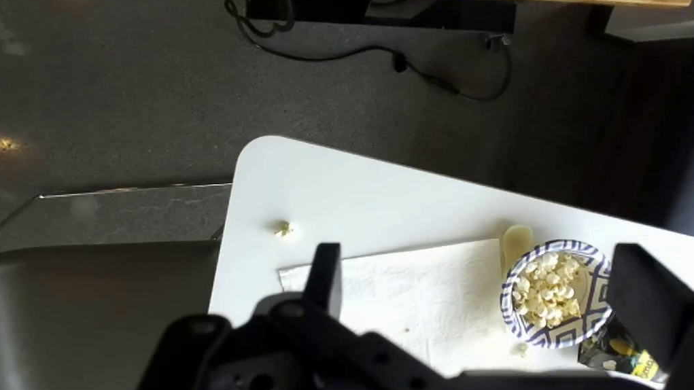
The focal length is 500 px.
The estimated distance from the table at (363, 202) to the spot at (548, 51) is 102.0 cm.
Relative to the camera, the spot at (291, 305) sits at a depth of 11.6 cm.
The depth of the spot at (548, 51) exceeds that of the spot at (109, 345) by 37.4 cm.
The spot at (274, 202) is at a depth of 61.3 cm.
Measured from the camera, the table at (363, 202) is 61.1 cm away.
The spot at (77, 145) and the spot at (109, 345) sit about 64.5 cm from each other.
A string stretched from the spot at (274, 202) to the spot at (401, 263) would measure 17.5 cm.
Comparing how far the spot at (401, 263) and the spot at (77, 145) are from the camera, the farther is the spot at (77, 145).
